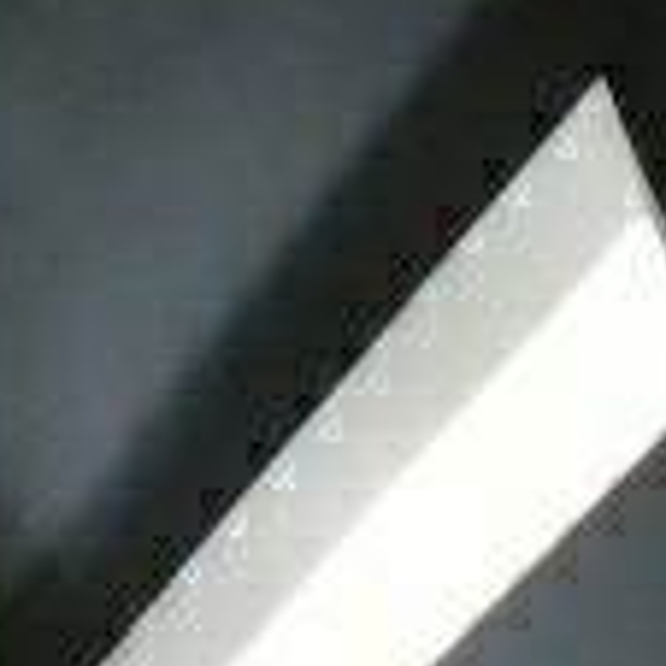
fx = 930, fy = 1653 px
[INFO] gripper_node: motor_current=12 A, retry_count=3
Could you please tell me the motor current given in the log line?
The log line gives a motor current of 12 A.

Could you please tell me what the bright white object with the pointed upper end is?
It looks like a long, straight-sided bar, possibly a light fixture, but I can't be sure.

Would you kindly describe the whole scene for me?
A pale, straight-edged form runs diagonally across a dark grey background, with a very bright face and a dimmer grey face beside it. A soft dark band runs alongside it on the upper left. The picture is blurry and blocky, and little else can be made out.

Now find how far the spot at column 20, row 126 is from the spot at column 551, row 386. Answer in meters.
0.098

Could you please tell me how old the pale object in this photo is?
The photo can't show its age.

